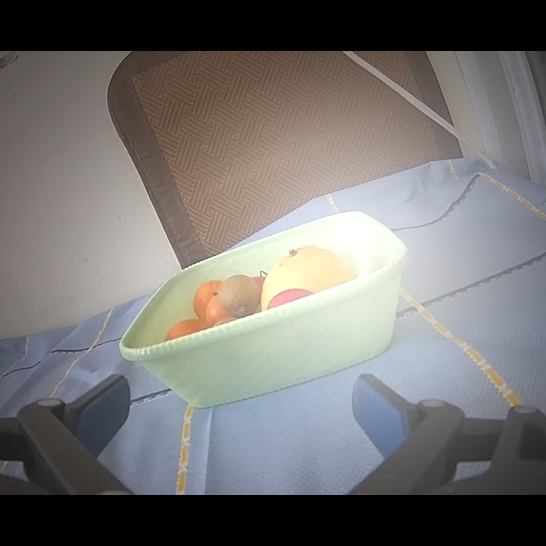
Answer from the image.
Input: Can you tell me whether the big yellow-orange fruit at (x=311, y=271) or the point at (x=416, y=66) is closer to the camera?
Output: The big yellow-orange fruit at (x=311, y=271), I think.
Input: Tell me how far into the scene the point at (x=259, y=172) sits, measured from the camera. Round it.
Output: The point at (x=259, y=172) sits about 48 cm away.
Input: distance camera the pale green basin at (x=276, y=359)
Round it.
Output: Estimated at 22 cm.
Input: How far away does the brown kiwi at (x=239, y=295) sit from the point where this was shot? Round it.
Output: I'd say 26 cm.
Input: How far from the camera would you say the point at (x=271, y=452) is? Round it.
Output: About 19 cm.
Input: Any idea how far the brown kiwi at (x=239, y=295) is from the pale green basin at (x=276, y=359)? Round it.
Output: Estimated: 6 cm.
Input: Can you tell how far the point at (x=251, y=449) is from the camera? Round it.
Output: The point at (x=251, y=449) sits about 19 cm away.
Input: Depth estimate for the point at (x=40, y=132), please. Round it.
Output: It's roughly 47 cm from the lens.
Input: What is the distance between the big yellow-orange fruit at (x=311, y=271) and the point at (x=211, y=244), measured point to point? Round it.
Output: It comes to 29 cm.
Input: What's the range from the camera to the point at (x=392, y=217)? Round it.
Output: Roughly 44 cm from the viewpoint.
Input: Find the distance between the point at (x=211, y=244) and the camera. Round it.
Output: I'd estimate 51 cm.
